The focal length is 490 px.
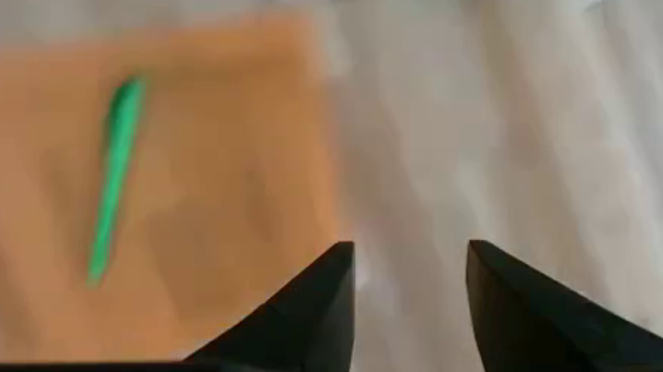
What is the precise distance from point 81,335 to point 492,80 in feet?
1.10

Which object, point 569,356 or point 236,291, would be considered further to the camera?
point 236,291

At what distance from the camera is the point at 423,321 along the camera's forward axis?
1.142 ft

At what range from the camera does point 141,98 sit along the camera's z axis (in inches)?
13.37

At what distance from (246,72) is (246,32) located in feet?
0.09

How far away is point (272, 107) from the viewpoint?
34.1 centimetres

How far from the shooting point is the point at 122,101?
0.34 metres

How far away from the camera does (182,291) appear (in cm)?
34.7

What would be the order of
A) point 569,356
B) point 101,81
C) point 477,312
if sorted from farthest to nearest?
1. point 101,81
2. point 477,312
3. point 569,356

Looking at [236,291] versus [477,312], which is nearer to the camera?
[477,312]

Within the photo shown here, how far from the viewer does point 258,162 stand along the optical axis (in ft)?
1.12

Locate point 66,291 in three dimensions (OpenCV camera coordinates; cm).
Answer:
(-17.8, 7.1, 34.5)

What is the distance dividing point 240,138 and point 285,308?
0.28 metres

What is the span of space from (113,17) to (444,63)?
0.751 ft

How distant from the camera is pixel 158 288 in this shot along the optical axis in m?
0.35

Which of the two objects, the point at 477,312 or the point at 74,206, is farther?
the point at 74,206

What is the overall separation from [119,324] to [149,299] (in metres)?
0.03

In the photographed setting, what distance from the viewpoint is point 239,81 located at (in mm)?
340

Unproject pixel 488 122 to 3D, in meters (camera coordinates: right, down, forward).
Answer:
(0.113, -0.046, 0.343)

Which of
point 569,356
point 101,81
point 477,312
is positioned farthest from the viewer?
point 101,81

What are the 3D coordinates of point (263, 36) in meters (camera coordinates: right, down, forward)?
(-0.046, -0.103, 0.339)

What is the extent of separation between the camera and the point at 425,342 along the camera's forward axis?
13.73 inches

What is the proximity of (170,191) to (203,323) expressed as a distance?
94mm
